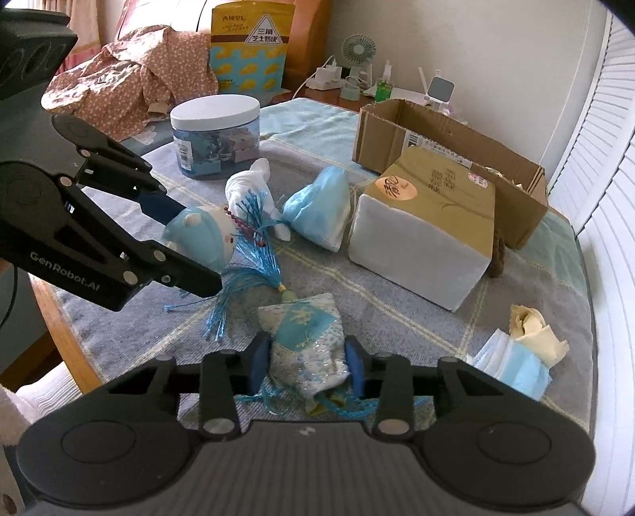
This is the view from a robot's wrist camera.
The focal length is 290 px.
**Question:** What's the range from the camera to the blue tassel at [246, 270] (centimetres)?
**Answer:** 20.3 centimeters

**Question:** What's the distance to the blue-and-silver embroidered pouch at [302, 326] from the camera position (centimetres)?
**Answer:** 14.4 centimeters

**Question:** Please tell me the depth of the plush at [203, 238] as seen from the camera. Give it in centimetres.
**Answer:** 16.0 centimeters

